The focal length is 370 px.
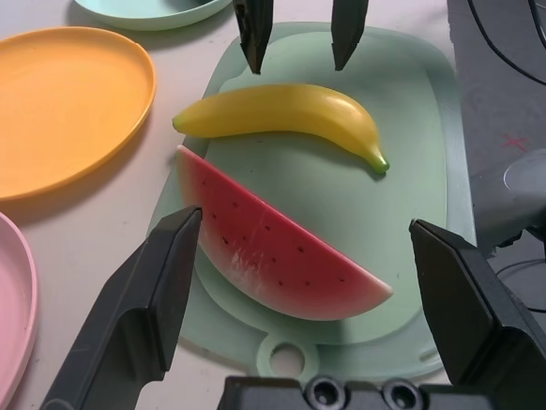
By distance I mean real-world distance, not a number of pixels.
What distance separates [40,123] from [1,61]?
0.285 ft

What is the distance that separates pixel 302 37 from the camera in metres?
0.35

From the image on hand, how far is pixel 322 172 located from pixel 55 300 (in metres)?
0.19

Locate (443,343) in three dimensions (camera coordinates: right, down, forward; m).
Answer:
(0.046, 0.038, 0.099)

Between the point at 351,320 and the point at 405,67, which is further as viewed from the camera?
the point at 405,67

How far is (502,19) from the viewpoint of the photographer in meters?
1.64

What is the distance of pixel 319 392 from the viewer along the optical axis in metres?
0.06

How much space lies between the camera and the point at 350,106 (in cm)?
25.7

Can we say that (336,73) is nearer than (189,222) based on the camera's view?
No

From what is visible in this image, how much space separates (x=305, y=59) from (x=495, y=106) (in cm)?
133.6

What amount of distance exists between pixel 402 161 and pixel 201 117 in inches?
5.70

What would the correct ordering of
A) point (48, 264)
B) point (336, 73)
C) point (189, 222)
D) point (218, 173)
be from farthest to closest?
point (336, 73) → point (48, 264) → point (218, 173) → point (189, 222)

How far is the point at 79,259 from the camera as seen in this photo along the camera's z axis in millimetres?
233

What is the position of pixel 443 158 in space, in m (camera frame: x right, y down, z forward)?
(0.122, -0.034, 0.264)

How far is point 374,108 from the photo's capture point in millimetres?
295

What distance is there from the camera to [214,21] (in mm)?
372

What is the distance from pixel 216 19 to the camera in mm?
374

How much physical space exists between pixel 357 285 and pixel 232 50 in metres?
0.27

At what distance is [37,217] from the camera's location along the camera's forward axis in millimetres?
251

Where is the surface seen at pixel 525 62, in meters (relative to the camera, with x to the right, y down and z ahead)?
(1.021, -0.576, 1.479)

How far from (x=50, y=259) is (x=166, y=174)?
0.09m

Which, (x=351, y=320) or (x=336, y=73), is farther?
(x=336, y=73)

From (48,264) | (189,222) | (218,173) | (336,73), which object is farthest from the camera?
(336,73)
